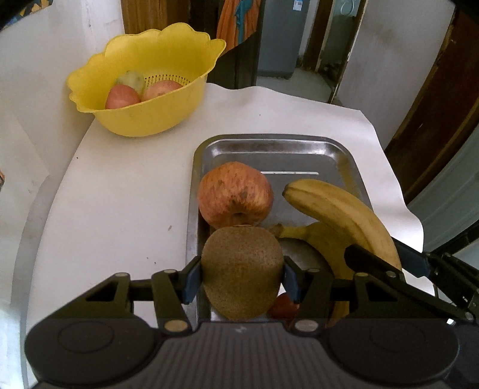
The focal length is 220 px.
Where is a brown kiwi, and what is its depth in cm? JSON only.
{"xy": [242, 272], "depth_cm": 12.1}
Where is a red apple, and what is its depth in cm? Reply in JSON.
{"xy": [235, 194], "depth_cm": 17.4}
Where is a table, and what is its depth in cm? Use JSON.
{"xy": [104, 194], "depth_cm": 22.8}
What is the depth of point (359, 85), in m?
1.069
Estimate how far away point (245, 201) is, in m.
0.175
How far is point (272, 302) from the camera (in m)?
0.132
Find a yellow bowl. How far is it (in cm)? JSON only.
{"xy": [149, 113], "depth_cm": 21.7}
